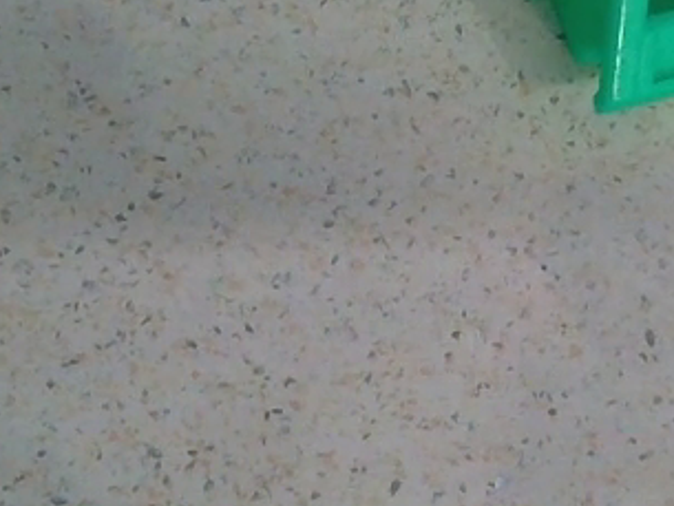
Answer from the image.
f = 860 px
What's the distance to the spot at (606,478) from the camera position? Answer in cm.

Maybe 26.2 cm.

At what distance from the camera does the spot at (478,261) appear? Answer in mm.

The depth is 272 mm.

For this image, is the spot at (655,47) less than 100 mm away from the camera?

No

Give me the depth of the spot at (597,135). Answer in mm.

Around 285 mm.

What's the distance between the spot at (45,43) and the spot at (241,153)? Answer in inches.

approx 2.7 in

